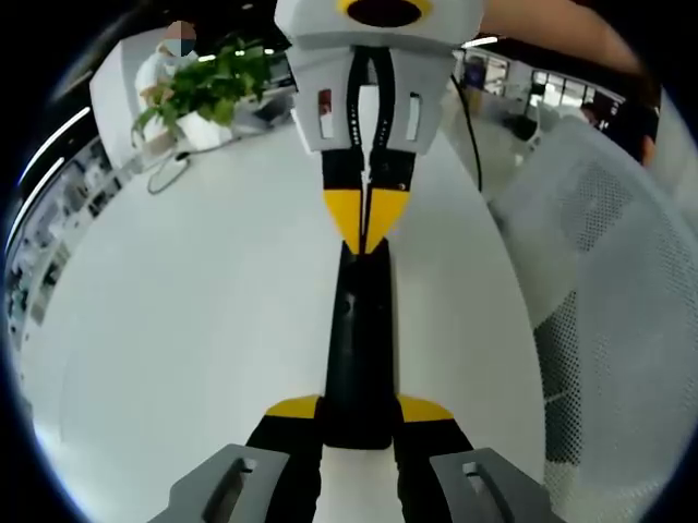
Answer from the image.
I want to know how far the spot at pixel (192, 145) is from the camera.
1: 42.9cm
2: 20.3cm
1
Give an estimate of the distance between the spot at pixel (280, 135) and the spot at pixel (288, 98).
1: 37.3cm
2: 18.1cm
3: 8.8cm
2
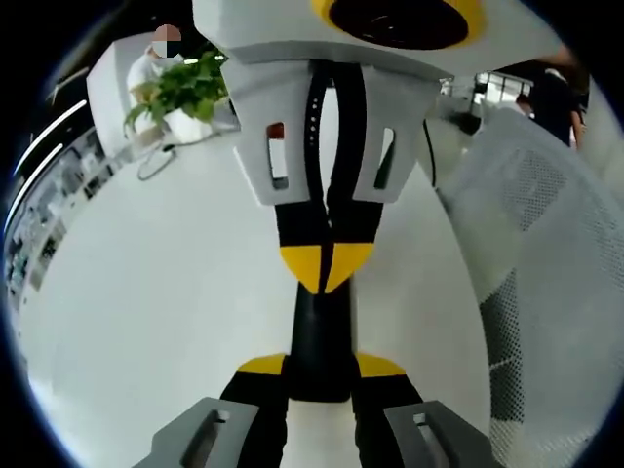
I want to know how far the spot at pixel (240, 206) is from the camera.
1: 39.4cm
2: 23.1cm
2
Give an estimate of the distance between the spot at pixel (299, 143) and the spot at pixel (359, 181).
1: 14.2cm
2: 5.1cm
3: 8.5cm
4: 3.1cm
4
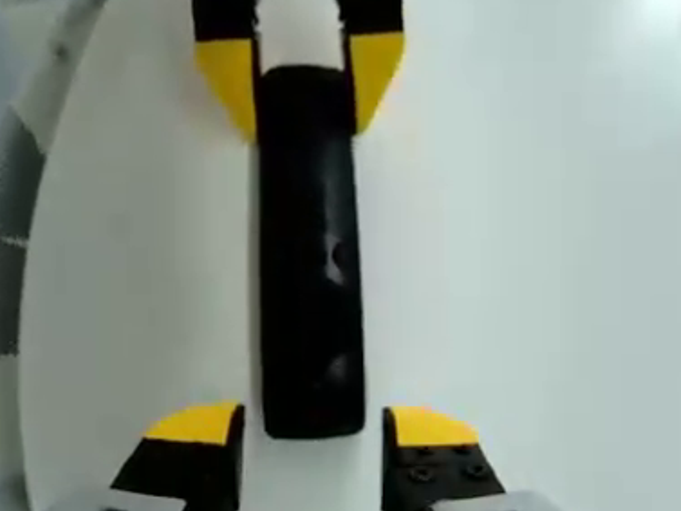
I want to know how far the spot at pixel (76, 362) is from the camera.
1: 54.0cm
2: 13.0cm
3: 26.5cm
2
Give an estimate of the distance between the spot at pixel (230, 398) and the spot at pixel (116, 242).
1: 16.9cm
2: 8.0cm
2
